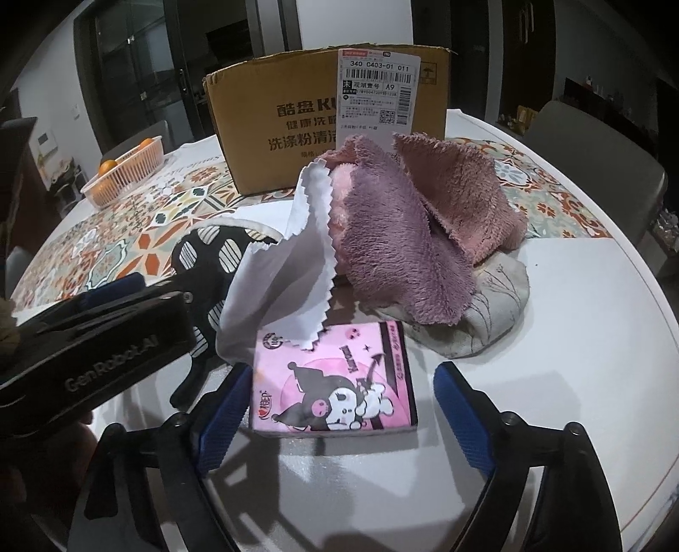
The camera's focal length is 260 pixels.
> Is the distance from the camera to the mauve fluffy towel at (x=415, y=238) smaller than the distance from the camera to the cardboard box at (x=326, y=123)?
Yep.
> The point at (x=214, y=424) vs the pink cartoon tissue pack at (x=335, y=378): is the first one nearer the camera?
Yep.
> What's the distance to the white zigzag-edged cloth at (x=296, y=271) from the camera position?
Around 11.4 centimeters.
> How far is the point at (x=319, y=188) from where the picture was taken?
Around 11.5 centimeters.
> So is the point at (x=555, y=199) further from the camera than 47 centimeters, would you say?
Nope.
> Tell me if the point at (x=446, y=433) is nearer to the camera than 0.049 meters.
Nope.
